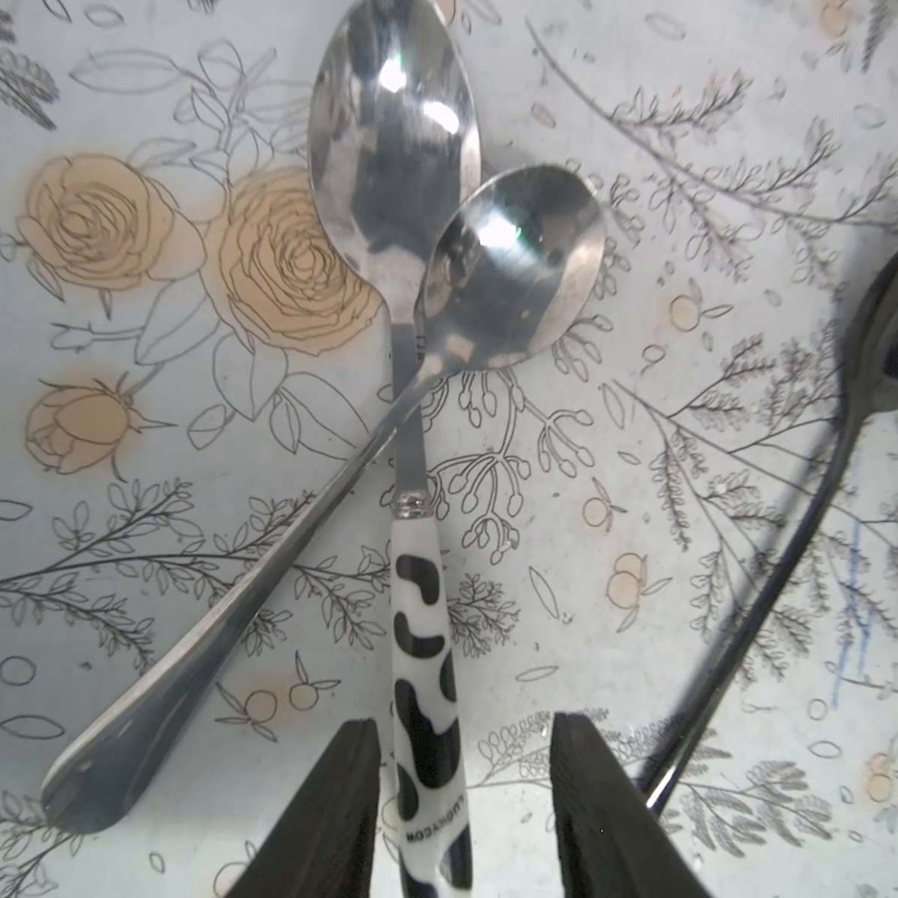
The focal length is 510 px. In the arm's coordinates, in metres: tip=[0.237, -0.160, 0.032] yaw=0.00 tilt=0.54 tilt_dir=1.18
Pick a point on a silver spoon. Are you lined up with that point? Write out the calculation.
Silver spoon: pixel (517, 257)
Where the gripper would land: (449, 714)
Gap right in the picture ≈ 0.015 m
Gap up in the picture ≈ 0.089 m
Picture right, in the arm's axes = (cos(yaw), sin(yaw)) = (cos(0.00), sin(0.00)) = (1.000, 0.000)
Picture up, in the arm's axes = (-sin(yaw), cos(yaw)) = (0.000, 1.000)
Move = gap right · picture right + gap up · picture up = 0.015 · (1.000, 0.000) + 0.089 · (0.000, 1.000) = (0.015, 0.089) m
Goal = tip + move = (0.237, -0.160) + (0.015, 0.089) = (0.252, -0.071) m
Length of the move = √(0.015² + 0.089²) = 0.090 m
Lined up (within 0.02 m)? 0.090 ≥ 0.02, so no
